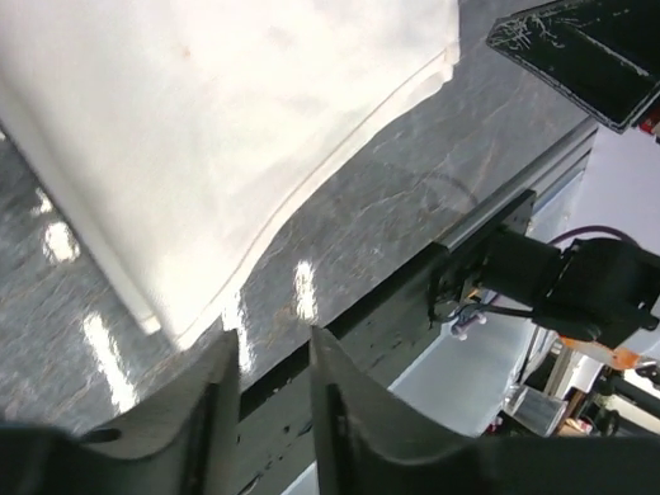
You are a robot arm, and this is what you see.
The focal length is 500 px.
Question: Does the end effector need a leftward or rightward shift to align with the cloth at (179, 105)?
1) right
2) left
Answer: 2

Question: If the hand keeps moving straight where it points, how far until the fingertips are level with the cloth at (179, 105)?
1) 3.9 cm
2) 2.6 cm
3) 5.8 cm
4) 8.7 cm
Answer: 4

